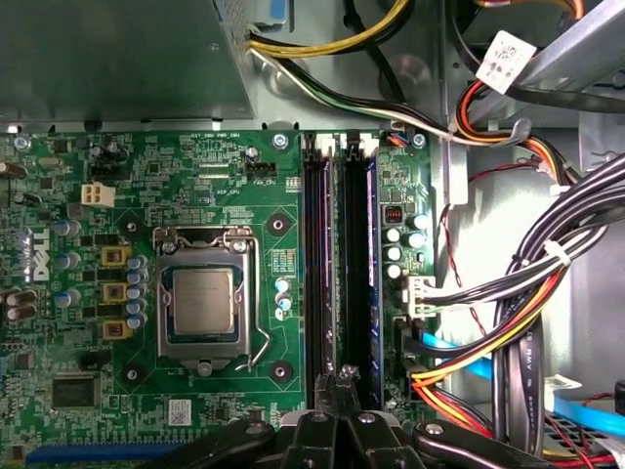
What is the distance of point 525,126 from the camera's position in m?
0.172

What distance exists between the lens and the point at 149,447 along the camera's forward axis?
192 mm

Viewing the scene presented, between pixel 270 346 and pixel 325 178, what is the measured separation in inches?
3.55

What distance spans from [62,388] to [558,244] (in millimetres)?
239

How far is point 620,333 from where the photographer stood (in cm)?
22.2

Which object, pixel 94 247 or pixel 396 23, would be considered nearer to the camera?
pixel 396 23

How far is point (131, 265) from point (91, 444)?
94mm

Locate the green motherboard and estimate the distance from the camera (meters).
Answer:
(117, 390), 0.196 meters

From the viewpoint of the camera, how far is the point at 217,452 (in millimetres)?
84

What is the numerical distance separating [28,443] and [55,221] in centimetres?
11.3

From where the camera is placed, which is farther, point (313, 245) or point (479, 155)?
point (479, 155)

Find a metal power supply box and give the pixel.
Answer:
(117, 58)

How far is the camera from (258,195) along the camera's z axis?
20.1 centimetres

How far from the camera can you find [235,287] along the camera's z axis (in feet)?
0.638

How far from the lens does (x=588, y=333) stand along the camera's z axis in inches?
8.74

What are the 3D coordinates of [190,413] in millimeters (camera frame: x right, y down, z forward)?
(-62, 89, 197)

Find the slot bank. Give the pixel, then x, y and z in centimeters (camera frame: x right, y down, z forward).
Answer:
(323, 283), at (0.6, 2.2, 19.7)

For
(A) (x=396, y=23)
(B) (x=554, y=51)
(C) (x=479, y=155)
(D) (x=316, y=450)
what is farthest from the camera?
(C) (x=479, y=155)

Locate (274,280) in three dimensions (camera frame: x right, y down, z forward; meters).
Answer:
(-0.019, 0.021, 0.200)

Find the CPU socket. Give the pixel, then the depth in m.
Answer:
[202, 301], 0.193 m

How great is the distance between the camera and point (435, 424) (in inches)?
3.95
